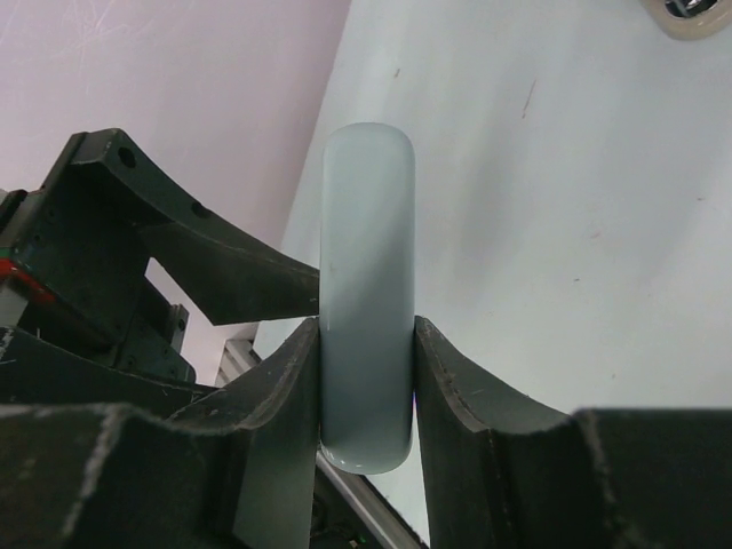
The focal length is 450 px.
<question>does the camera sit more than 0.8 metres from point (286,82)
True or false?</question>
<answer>false</answer>
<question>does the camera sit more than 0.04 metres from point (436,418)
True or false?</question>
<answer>true</answer>
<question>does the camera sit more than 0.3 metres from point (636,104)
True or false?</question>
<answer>false</answer>
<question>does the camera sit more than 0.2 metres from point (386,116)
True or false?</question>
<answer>true</answer>
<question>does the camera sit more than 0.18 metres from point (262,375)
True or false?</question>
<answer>false</answer>
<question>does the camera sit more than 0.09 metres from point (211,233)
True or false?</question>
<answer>true</answer>
